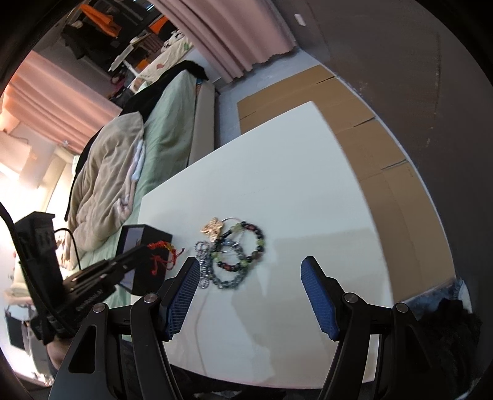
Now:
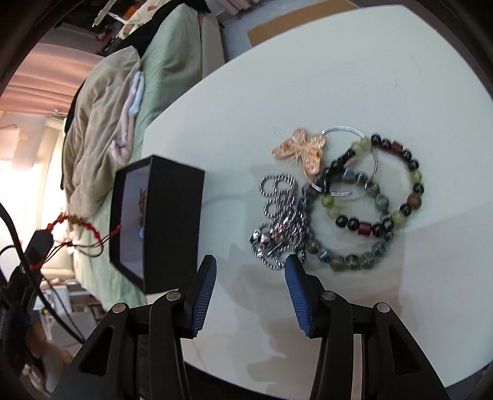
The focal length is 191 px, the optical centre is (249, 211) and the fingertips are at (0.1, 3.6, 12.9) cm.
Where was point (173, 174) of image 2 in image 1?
[155, 236]
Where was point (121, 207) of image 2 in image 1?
[123, 250]
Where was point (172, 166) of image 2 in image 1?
[155, 232]
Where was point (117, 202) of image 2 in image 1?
[121, 245]
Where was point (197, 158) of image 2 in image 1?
[170, 227]
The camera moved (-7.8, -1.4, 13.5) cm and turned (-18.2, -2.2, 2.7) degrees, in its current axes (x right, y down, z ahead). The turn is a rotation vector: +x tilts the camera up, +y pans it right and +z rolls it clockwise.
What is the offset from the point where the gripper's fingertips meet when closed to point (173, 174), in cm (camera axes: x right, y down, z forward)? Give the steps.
In image 1: (155, 236)
Lens distortion: too large to triangulate
Estimated depth ≈ 14.5 cm
Right of the camera ≈ -6.2 cm
Down from the camera ≈ -3.1 cm
From the fingertips = (right, down, depth) - fingertips = (-6.2, -3.1, 14.5) - (0.1, 3.6, 12.9) = (-6.3, -6.7, 1.6) cm
Between the fingers? no
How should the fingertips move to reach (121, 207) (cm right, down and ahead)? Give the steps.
In image 1: (123, 250)
Lens distortion: too large to triangulate
Estimated depth ≈ 19.2 cm
Right of the camera ≈ -15.4 cm
Down from the camera ≈ -0.5 cm
From the fingertips = (right, down, depth) - fingertips = (-15.4, -0.5, 19.2) - (0.1, 3.6, 12.9) = (-15.5, -4.1, 6.3) cm
Between the fingers? no
